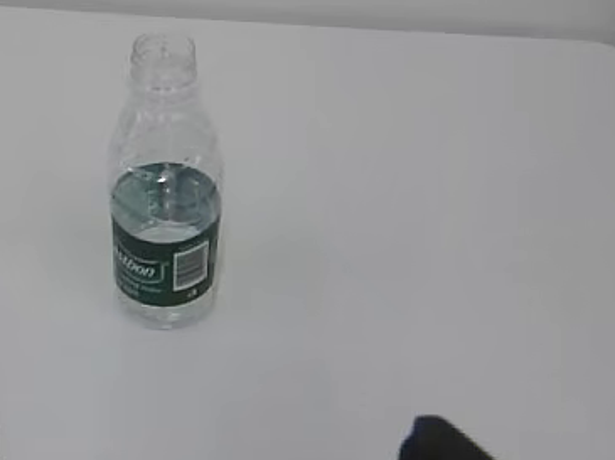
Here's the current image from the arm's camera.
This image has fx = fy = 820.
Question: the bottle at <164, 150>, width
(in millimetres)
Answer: 54 millimetres

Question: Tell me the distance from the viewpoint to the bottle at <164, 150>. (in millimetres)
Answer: 382 millimetres

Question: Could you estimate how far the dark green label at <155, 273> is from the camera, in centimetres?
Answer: 42.5 centimetres

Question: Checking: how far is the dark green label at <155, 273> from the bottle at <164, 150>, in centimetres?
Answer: 7.2 centimetres

